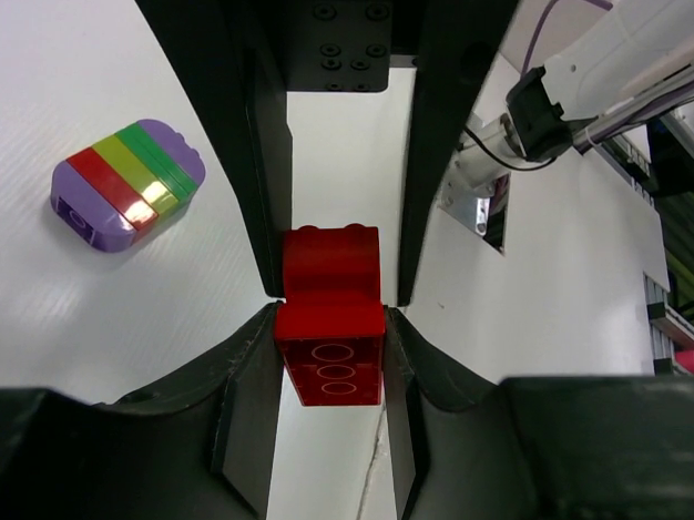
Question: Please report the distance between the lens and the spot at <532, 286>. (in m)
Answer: approx. 0.580 m

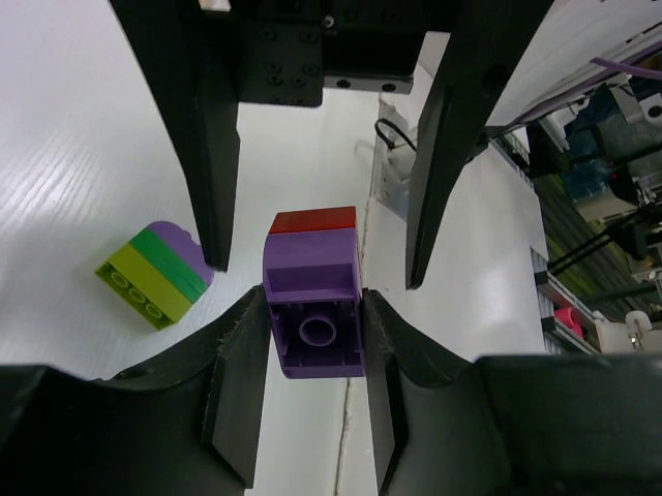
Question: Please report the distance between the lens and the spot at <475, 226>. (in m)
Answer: approx. 0.746 m

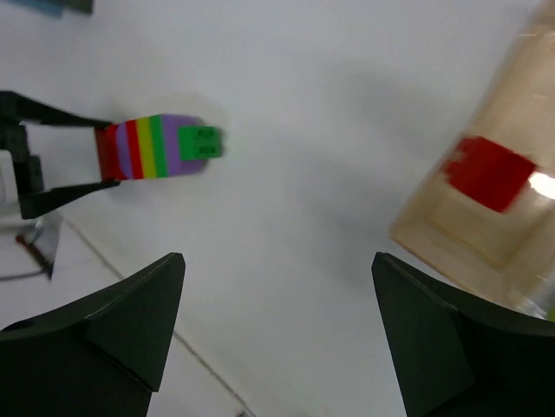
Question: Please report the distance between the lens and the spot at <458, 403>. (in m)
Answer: approx. 0.079 m

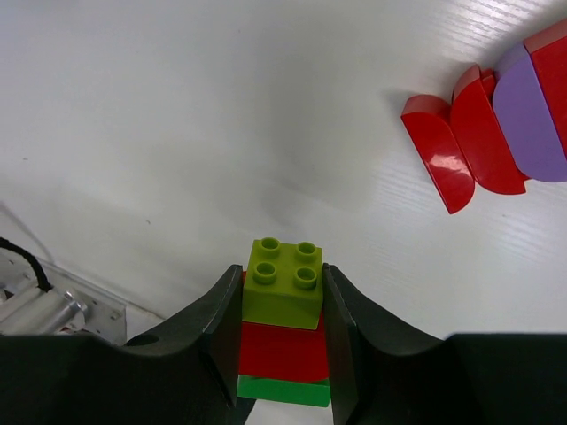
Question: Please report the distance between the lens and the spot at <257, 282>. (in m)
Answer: approx. 0.140 m

